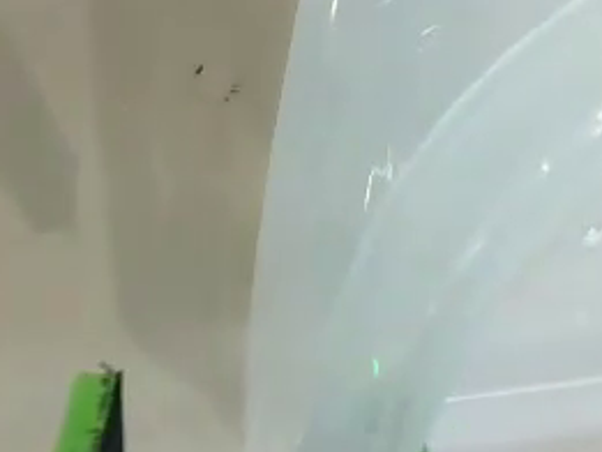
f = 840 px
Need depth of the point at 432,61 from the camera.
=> 16.8 centimeters
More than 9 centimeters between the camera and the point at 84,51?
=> yes
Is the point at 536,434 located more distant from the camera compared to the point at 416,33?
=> yes
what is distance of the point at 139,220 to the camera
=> 17.5 centimeters
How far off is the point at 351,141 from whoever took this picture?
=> 17.5 centimeters
